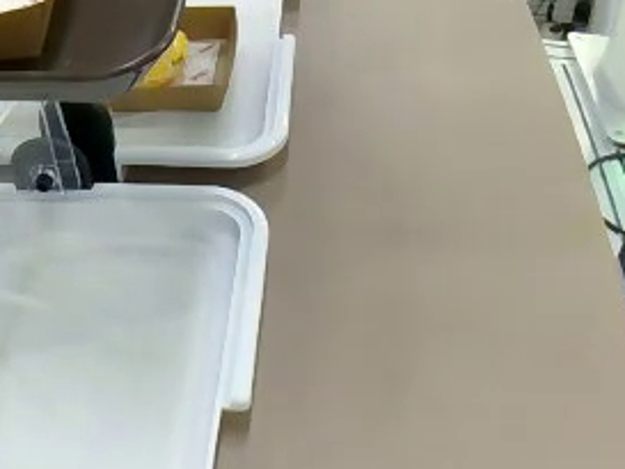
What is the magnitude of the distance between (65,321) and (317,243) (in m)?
0.191

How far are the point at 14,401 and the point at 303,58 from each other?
0.470 m

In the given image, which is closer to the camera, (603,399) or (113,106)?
(603,399)

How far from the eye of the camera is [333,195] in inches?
25.23

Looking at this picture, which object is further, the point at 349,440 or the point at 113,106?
the point at 113,106

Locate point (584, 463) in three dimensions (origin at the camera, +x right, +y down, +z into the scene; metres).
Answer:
(0.172, 0.135, 0.484)

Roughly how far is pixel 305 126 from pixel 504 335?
0.847 ft

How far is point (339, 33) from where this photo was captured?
84.4 cm

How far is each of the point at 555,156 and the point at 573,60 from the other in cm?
49.5

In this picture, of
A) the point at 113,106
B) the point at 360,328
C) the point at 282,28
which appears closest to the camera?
the point at 360,328

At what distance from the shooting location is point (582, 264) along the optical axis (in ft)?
2.030

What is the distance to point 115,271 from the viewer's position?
0.531 metres

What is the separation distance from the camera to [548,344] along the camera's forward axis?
55.4cm

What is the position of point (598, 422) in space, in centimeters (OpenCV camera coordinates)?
(18.8, 11.5, 50.9)

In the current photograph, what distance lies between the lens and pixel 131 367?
47.9 cm

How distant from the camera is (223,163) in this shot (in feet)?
2.068

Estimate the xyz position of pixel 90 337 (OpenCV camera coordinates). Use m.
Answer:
(-0.134, 0.062, 0.489)

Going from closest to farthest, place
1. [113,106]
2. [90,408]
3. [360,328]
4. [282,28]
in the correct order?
1. [90,408]
2. [360,328]
3. [113,106]
4. [282,28]

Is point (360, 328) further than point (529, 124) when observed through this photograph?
No

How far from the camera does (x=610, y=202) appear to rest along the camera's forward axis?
94.3 cm

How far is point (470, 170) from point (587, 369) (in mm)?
212

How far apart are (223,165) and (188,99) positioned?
0.100 m

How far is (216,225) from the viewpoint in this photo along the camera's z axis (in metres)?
0.579
